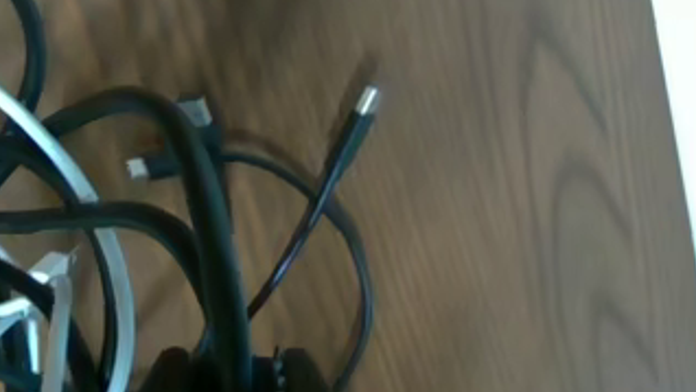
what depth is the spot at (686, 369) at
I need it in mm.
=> Looks like 585 mm.
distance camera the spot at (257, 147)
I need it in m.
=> Maybe 0.32 m.
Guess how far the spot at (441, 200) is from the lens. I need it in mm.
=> Around 393 mm.
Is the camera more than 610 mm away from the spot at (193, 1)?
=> No
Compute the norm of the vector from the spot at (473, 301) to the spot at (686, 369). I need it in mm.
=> I'd say 249 mm.
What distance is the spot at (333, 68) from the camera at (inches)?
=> 13 in, roughly.
